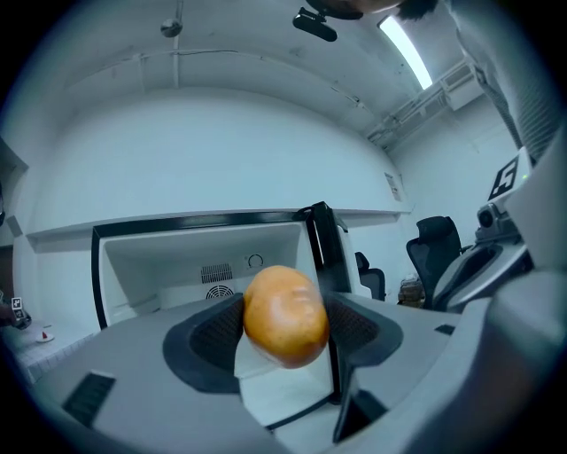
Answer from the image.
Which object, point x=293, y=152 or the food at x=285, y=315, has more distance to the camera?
point x=293, y=152

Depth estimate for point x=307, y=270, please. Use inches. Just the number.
9.9

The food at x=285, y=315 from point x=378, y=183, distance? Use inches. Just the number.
101.1

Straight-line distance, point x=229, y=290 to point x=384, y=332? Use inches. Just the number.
15.5

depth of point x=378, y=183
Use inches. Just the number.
75.5

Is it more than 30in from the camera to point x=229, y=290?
No.

